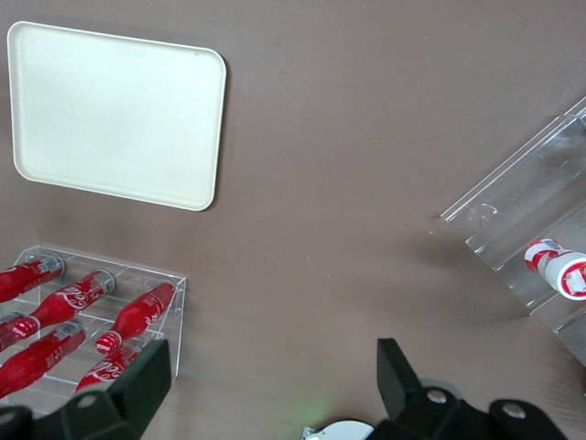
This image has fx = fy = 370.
Estimate how far from the lens the cream tray at (114, 114) is. Use mm. Roughly is fine. Reply in plain English.
Roughly 601 millimeters from the viewpoint.
Has point (430, 207) got more than 1500 millimeters of space between it and the camera?
no
I'd like the distance from the camera to point (242, 346). Use mm. Roughly is fine. Reply in plain English.
It's roughly 679 millimeters from the lens.
What's the straight distance from the cream tray at (114, 114) over to point (280, 317) in mm? Roughly is fine. Reply in plain English.
Approximately 447 millimeters.
the depth at point (350, 130) in mm? Roughly is fine. Reply in plain English.
Roughly 573 millimeters.
